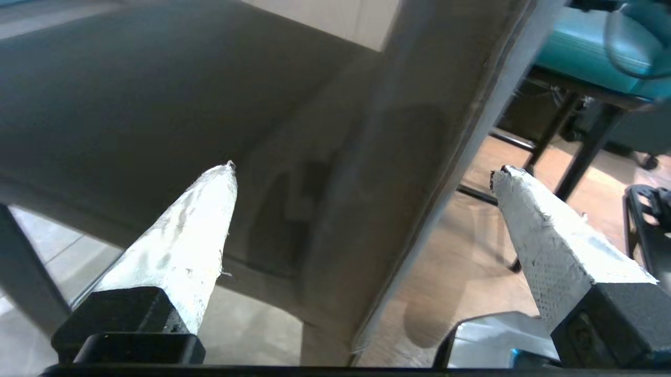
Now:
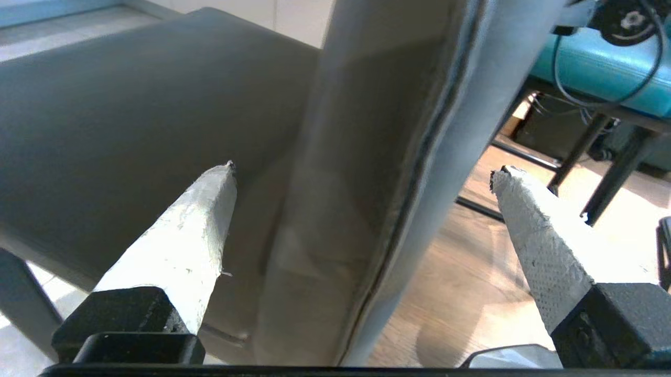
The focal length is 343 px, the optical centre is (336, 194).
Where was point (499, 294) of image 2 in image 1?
[481, 270]
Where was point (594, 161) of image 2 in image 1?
[565, 142]
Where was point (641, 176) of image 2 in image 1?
[608, 155]
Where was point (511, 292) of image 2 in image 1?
[492, 268]
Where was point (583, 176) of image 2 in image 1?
[556, 156]
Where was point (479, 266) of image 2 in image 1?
[461, 245]
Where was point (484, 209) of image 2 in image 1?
[464, 188]
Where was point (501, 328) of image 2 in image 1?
[483, 301]
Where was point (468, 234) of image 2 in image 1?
[449, 215]
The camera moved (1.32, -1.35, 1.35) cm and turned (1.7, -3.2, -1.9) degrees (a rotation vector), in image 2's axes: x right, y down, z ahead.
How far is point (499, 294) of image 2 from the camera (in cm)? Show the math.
Match in image 1: (481, 270)
Lens distortion: small
Without the rotation = (481, 270) rotated by (-1.7, 3.2, 1.9) degrees = (502, 288)
Parallax in y = 288 - 294 = -6 px, too small to triangulate
Depth by eye ≈ 97.9 cm
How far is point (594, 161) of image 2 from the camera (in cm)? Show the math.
Match in image 1: (565, 142)
Lens distortion: small
Without the rotation = (565, 142) rotated by (-1.7, 3.2, 1.9) degrees = (594, 159)
Parallax in y = 159 - 161 = -2 px, too small to triangulate
Depth by eye ≈ 161.1 cm
